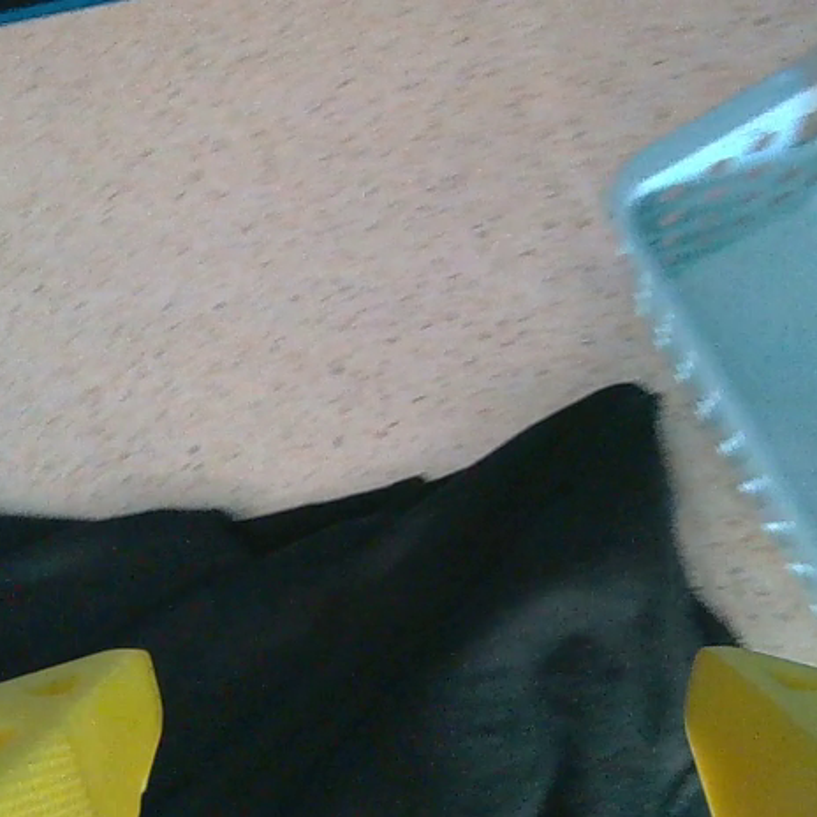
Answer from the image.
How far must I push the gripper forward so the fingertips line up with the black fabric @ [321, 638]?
Roughly 13.7 centimeters.
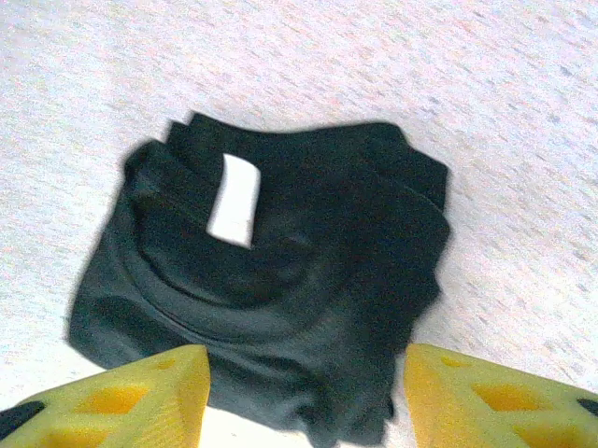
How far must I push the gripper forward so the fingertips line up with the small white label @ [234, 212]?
Roughly 11.5 centimeters.
